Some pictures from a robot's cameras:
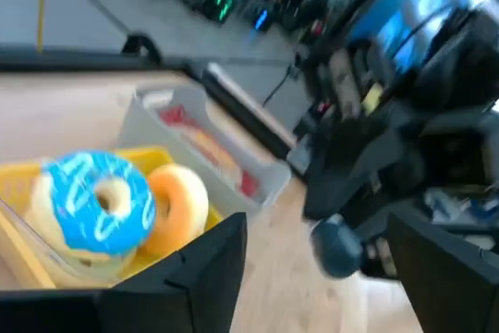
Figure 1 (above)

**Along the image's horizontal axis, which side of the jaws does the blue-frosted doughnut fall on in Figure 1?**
left

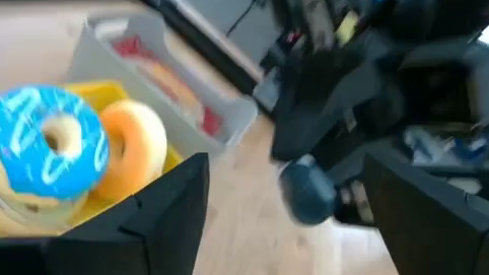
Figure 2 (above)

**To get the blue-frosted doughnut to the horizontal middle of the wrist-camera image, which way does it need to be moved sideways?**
right

